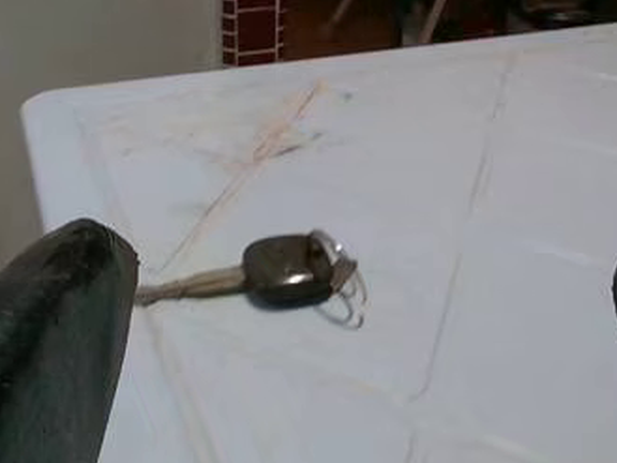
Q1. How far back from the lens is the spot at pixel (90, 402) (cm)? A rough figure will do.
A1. Roughly 8 cm.

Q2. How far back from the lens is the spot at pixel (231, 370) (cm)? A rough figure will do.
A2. Roughly 26 cm.

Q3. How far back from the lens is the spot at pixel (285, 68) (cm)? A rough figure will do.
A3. Roughly 48 cm.

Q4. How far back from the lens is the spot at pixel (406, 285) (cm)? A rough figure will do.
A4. Roughly 30 cm.

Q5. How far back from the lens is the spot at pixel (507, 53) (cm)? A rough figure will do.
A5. Roughly 52 cm.

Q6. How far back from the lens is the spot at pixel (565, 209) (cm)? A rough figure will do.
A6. Roughly 35 cm.

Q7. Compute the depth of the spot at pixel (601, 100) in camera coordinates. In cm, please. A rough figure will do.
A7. Roughly 46 cm.

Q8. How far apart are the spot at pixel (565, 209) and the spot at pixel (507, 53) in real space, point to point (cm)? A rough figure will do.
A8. Roughly 20 cm.

